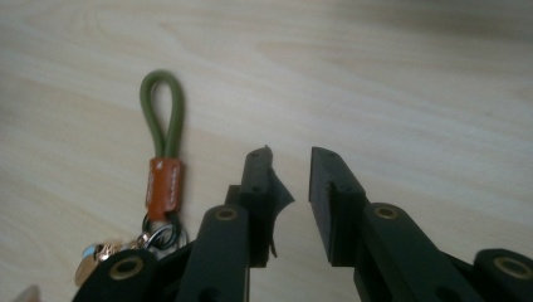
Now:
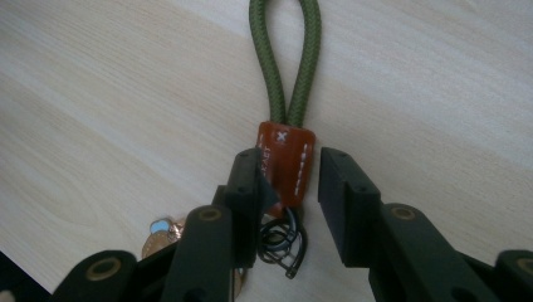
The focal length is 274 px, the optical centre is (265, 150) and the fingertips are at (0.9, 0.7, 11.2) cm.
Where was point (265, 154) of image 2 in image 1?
[151, 178]
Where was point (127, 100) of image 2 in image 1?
[72, 164]
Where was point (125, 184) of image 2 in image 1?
[66, 225]
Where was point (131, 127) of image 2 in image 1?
[73, 183]
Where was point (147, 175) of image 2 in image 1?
[83, 215]
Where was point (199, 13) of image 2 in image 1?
[116, 102]
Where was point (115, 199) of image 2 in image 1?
[58, 239]
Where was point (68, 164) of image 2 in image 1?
[26, 219]
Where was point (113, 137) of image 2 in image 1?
[61, 192]
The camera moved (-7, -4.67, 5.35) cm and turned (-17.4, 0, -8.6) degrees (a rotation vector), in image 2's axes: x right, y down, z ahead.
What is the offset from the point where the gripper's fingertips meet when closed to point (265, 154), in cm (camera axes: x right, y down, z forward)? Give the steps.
Match in image 1: (151, 178)
Lens distortion: small
With the camera's turn undone = (151, 178) rotated by (17.4, 0, 8.6) degrees = (152, 76)
Disparity in x = 152 - 265 = -113 px
Pixels from centre = 152 - 265 = -113 px
Depth = (focal length * move right - pixels from centre * move ahead) / disparity = (274 * (-7) - (-113) * 5.35) / (-113) = (-1918 - (-604.55)) / (-113) = -1313.45 / (-113) = 11.6 cm
Right of the camera = (x - centre x) * depth / focal length = (265 - 265) * 11.6 / 274 = 0.0 cm
Down from the camera = (y - centre y) * depth / focal length = (154 - 150) * 11.6 / 274 = 0.2 cm
Offset = (right, down, depth) - fingertips = (0.0, 0.2, 11.6) - (0.9, 0.7, 11.2) = (-0.9, -0.5, 0.4) cm
Between the fingers? maybe
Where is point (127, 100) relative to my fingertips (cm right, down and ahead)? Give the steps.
Match in image 1: (72, 164)
Lens distortion: small
With the camera's turn undone = (72, 164) rotated by (17.4, 0, 8.6) degrees = (69, 48)
Disparity in x = 69 - 127 = -58 px
Pixels from centre = 69 - 265 = -196 px
Depth = (focal length * move right - pixels from centre * move ahead) / disparity = (274 * (-7) - (-196) * 5.35) / (-58) = (-1918 - (-1048.6)) / (-58) = -869.4 / (-58) = 15.0 cm
Right of the camera = (x - centre x) * depth / focal length = (127 - 265) * 15.0 / 274 = -7.6 cm
Down from the camera = (y - centre y) * depth / focal length = (100 - 150) * 15.0 / 274 = -2.7 cm
Offset = (right, down, depth) - fingertips = (-7.6, -2.7, 15.0) - (0.9, 0.7, 11.2) = (-8.5, -3.4, 3.8) cm
Between the fingers? no
